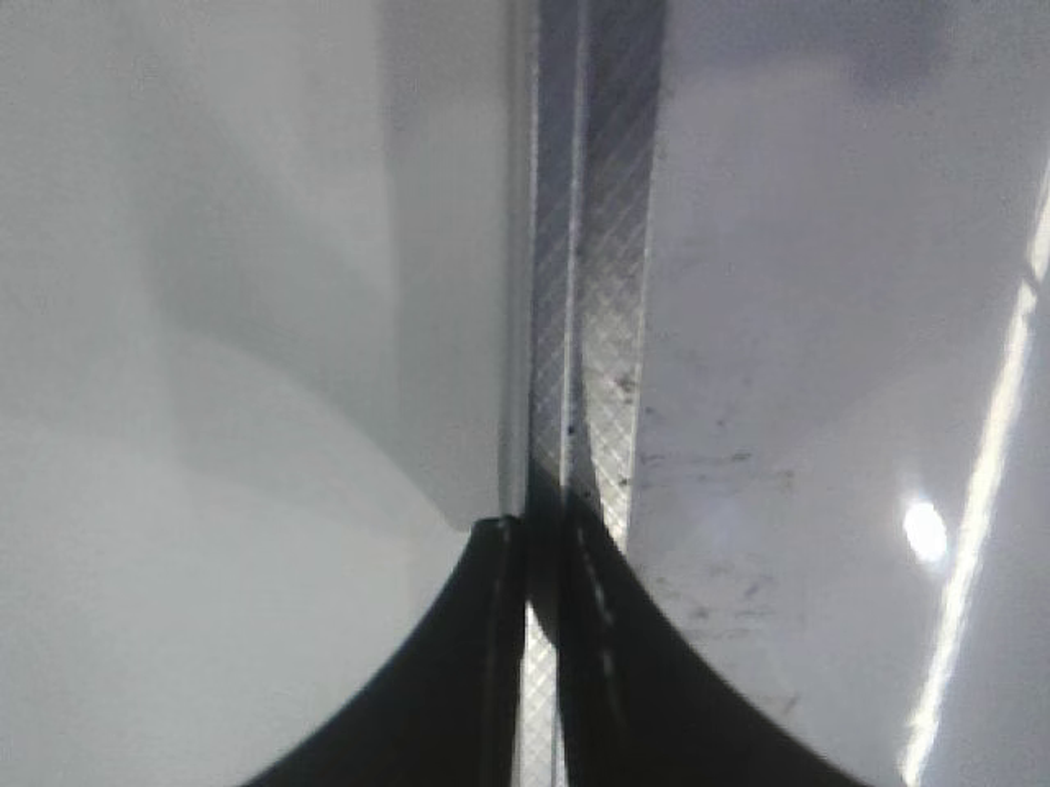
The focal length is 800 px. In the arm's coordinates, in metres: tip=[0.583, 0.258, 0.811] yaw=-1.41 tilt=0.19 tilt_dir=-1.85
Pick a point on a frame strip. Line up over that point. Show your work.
Frame strip: pixel (594, 246)
Going straight down, the gripper lands at: (531, 547)
Error right in the image ≈ 0.009 m
Error up in the image ≈ 0.048 m
Image right, in the arm's axes = (cos(yaw), sin(yaw)) = (cos(-1.41), sin(-1.41)) = (0.160, -0.987)
Image up, in the arm's axes = (-sin(yaw), cos(yaw)) = (0.987, 0.160)
Move = error right * image right + error up * image up = 0.009 * (0.160, -0.987) + 0.048 * (0.987, 0.160) = (0.049, -0.001) m
Goal = tip + move = (0.583, 0.258) + (0.049, -0.001) = (0.632, 0.257) m
Length of the move = sqrt(0.049^2 + (-0.001)^2) = 0.049 m
Lined up before the move (within 0.02 m)? 0.049 >= 0.02, so no
